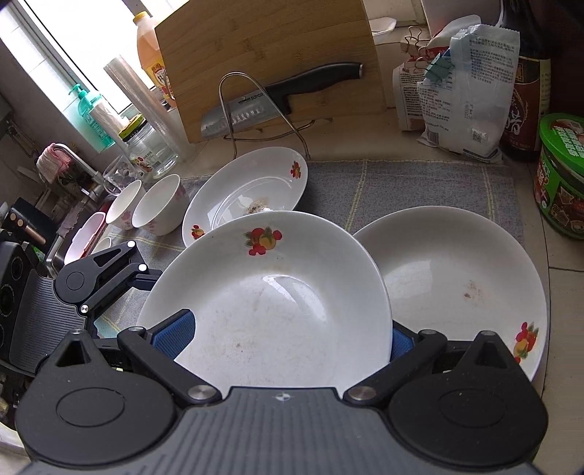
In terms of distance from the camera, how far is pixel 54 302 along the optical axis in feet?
0.502

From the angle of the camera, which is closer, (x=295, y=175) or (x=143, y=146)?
(x=295, y=175)

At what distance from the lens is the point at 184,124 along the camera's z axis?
0.441 meters

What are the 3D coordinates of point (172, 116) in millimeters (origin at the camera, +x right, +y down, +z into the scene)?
(-251, -302, 530)

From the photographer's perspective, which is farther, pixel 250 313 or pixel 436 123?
pixel 436 123

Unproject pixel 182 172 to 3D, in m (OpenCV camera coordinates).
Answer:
(-0.215, -0.164, 0.538)

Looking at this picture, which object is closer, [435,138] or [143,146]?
[435,138]

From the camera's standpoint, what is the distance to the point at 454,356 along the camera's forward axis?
0.076 m

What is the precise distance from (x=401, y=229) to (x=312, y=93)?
0.664ft

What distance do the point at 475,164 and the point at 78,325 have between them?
401 millimetres

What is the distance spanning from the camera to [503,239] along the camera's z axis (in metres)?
0.155

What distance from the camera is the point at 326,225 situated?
152 millimetres

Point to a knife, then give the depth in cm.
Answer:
[277,99], 31.1 cm

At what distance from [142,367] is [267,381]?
3.38 inches

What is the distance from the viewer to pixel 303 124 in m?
0.347

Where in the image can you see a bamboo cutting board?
(270, 59)

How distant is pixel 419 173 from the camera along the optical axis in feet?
0.867

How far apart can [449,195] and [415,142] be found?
0.101 meters

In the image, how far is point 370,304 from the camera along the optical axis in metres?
0.121
